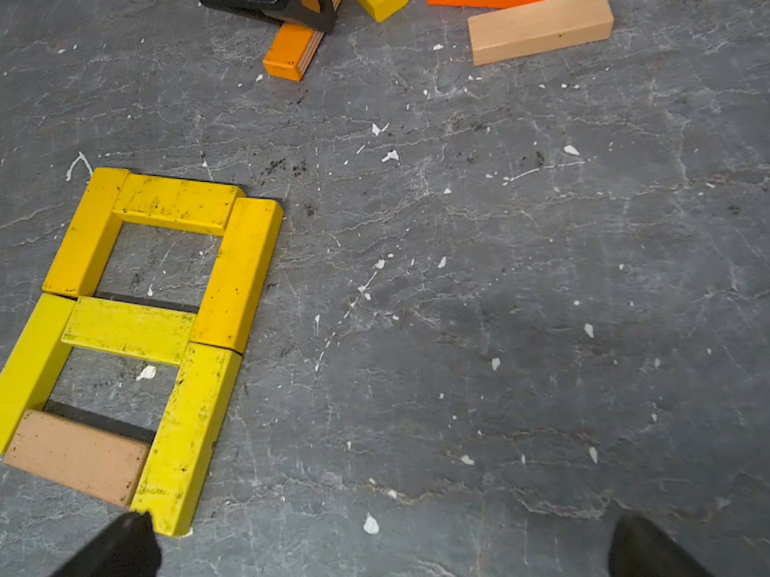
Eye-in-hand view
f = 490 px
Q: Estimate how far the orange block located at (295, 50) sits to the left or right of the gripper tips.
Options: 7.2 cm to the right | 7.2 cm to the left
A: 7.2 cm to the left
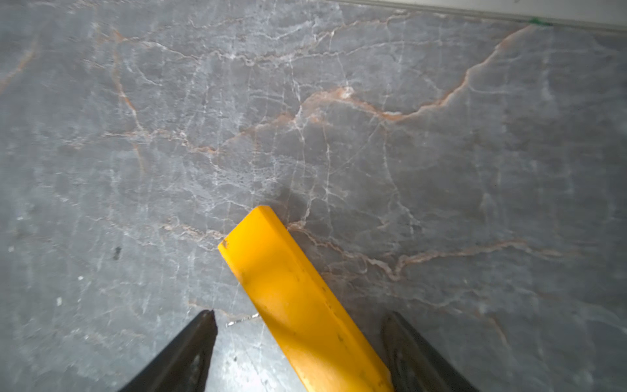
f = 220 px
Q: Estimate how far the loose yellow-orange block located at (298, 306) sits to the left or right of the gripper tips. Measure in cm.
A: 0.2 cm to the left.
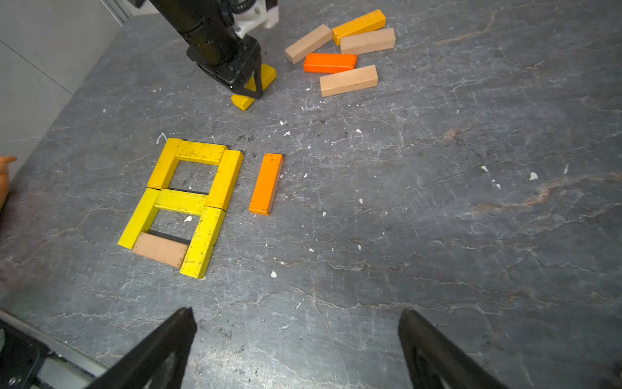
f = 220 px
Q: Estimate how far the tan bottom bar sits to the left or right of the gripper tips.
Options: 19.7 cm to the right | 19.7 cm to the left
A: 19.7 cm to the left
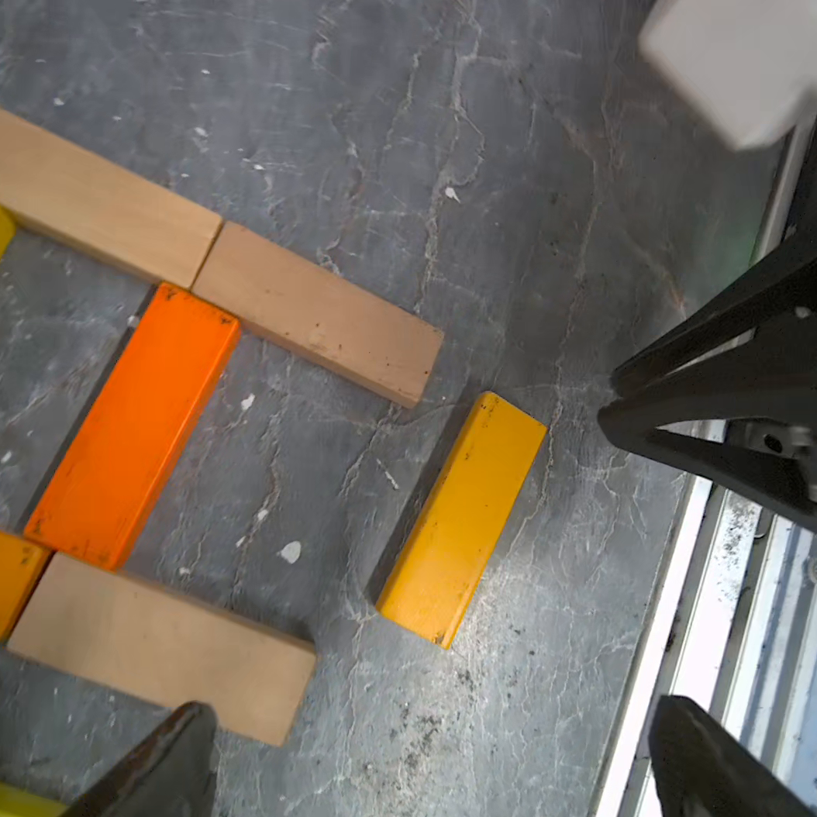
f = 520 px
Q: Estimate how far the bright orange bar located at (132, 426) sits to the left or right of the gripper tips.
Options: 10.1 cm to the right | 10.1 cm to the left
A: 10.1 cm to the left
